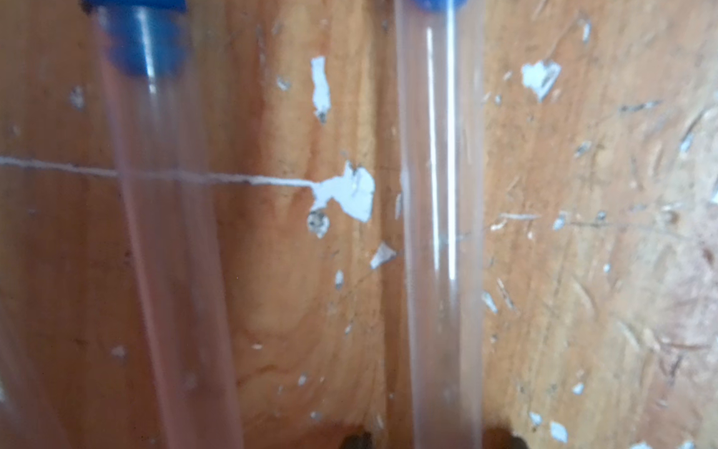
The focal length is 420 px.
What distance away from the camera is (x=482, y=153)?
0.08m

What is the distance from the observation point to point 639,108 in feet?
0.23

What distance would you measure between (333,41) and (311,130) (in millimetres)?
17

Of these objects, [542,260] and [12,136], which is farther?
[12,136]

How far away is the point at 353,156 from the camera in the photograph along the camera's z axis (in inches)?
3.46

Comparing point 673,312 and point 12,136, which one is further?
point 12,136

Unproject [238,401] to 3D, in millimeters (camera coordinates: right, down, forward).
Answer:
(-27, 39, 108)

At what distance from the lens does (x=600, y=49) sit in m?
0.07

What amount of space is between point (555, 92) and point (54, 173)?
0.356ft

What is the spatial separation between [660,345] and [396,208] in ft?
0.20

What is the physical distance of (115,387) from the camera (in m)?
0.12

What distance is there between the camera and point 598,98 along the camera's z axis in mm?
72

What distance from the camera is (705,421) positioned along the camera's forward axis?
0.254 ft

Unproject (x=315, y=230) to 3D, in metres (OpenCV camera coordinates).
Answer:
(-0.008, 0.001, 0.093)

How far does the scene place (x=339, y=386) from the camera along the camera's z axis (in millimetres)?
99

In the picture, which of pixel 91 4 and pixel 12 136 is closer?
pixel 91 4

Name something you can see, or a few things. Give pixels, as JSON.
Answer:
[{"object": "capped tube", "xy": [440, 248]}]

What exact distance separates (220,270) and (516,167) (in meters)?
0.07
